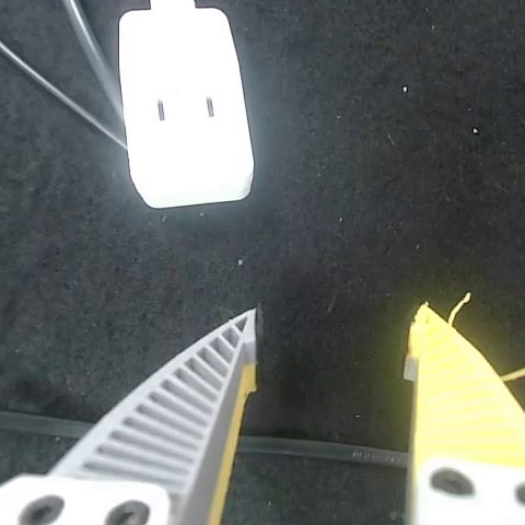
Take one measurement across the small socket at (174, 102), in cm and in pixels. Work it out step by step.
True size ≈ 3.0 cm
Edge pixels: (123, 109), (242, 94)
Size in the image = √((242 - 123)² + (109 - 94)²) = 120 px
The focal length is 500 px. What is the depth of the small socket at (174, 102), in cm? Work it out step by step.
Depth = focal length · true size / size in the image = 500 · 3.0 / 120 = 12.5 cm
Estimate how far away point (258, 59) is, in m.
0.154
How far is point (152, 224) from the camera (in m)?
0.142
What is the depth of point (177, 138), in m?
0.124
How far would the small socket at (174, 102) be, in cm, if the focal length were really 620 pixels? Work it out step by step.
Depth = focal length · true size / size in the image = 620 · 3.0 / 120 = 15.5 cm
